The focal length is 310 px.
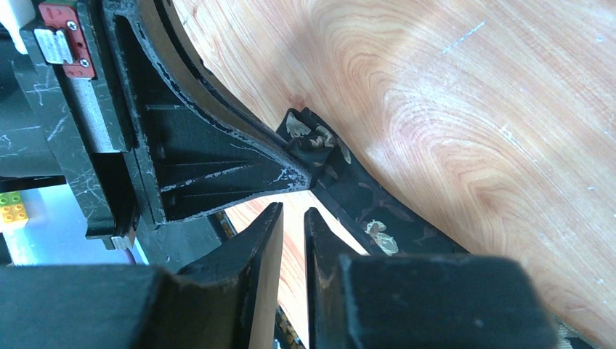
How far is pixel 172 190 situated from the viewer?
149mm

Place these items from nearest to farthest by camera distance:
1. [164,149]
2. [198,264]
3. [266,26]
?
[198,264] → [164,149] → [266,26]

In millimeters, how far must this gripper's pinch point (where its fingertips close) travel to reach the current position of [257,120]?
50

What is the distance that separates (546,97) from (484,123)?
0.027m

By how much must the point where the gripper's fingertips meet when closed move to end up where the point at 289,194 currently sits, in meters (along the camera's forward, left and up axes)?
(0.081, 0.005, 0.002)

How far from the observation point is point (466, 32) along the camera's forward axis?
0.155m

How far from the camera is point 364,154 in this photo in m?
0.194

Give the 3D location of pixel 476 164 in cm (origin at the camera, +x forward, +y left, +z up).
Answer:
(16.1, -8.9, 0.4)

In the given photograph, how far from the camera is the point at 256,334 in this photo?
0.082 metres

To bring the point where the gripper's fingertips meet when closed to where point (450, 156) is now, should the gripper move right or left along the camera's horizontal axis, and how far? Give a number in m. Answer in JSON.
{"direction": "right", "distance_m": 0.084}

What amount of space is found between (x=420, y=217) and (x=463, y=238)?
0.025 m

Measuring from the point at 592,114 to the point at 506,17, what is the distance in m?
0.058

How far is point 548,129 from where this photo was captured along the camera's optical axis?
0.143m

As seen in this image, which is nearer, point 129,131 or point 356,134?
point 129,131

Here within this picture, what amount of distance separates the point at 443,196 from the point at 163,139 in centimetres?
14.5

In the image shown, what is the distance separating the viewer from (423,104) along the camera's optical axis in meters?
0.171

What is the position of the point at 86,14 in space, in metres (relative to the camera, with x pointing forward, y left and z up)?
(0.082, 0.058, 0.042)

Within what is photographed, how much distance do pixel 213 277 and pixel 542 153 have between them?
0.157 m

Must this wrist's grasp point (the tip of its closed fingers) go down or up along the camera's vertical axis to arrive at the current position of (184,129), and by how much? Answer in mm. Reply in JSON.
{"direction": "up", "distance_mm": 37}

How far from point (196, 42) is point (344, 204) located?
0.187 meters

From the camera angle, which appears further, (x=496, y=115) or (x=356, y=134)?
(x=356, y=134)

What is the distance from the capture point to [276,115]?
227 mm

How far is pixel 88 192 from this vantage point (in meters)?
0.115

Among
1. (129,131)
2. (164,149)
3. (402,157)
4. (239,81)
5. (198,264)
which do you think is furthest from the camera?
(239,81)

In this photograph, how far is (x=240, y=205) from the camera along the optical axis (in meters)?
0.259

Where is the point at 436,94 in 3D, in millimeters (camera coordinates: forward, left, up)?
(167, -71, 42)

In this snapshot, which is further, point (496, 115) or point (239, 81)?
point (239, 81)
